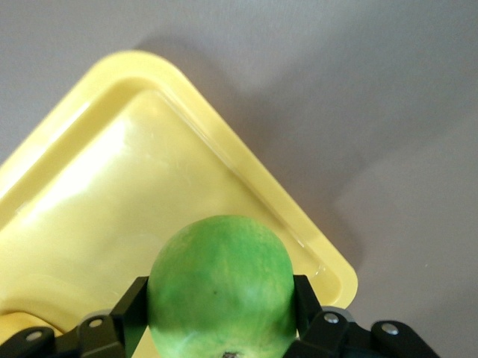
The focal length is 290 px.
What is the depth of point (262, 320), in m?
0.120
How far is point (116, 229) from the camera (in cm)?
23.5
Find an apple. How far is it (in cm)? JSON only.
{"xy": [221, 280], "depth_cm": 12.2}
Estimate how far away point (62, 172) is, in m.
0.210
